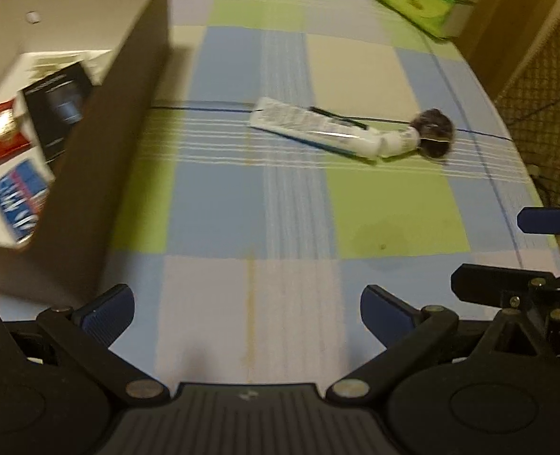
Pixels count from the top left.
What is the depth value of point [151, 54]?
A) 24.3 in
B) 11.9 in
B
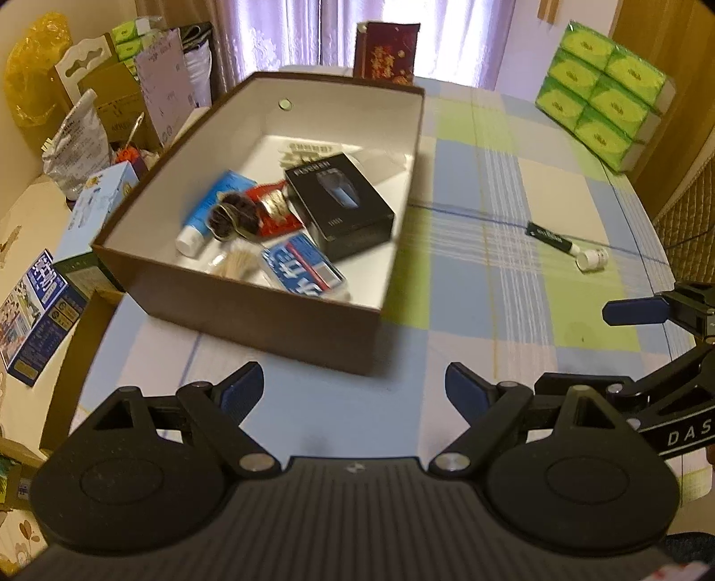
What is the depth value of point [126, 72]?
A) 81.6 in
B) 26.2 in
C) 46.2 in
B
